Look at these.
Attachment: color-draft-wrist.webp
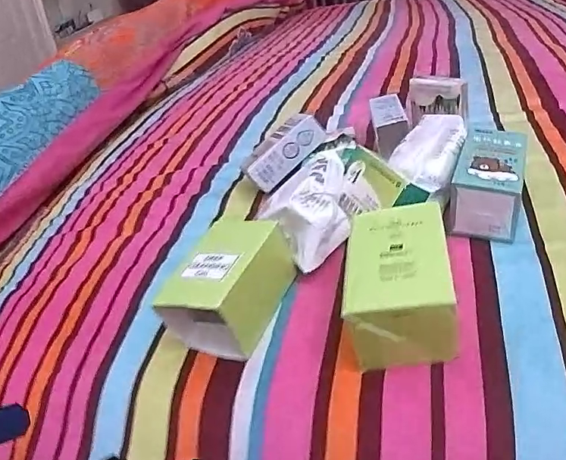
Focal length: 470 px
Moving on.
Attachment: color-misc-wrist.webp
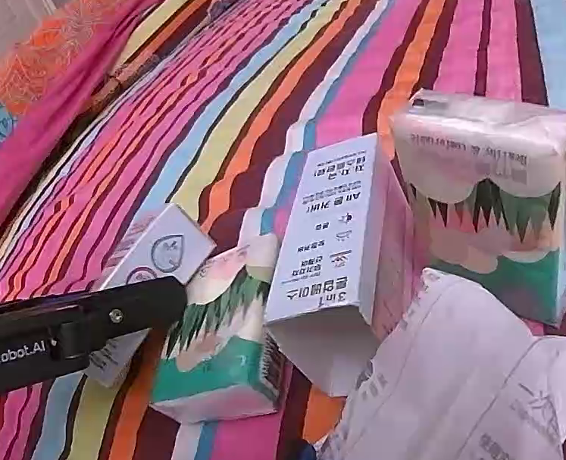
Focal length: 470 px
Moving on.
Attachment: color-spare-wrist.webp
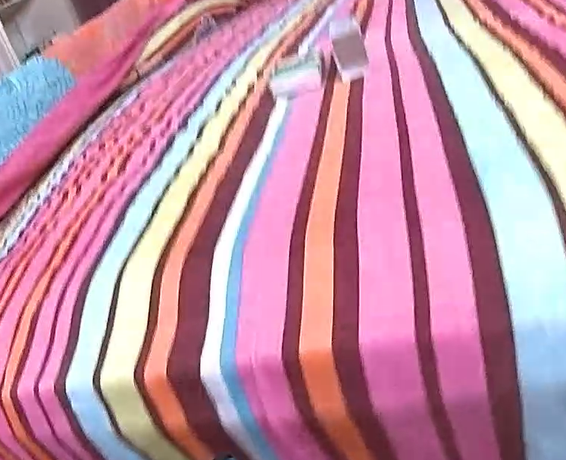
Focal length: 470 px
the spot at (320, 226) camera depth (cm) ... 25.2
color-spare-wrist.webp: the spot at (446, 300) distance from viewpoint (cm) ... 18.9
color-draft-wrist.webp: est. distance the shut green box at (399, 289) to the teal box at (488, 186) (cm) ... 10.7
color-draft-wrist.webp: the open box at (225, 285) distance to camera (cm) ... 26.6
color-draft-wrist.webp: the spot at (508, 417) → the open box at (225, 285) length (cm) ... 16.9
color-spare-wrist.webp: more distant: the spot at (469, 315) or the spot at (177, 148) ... spot at (177, 148)
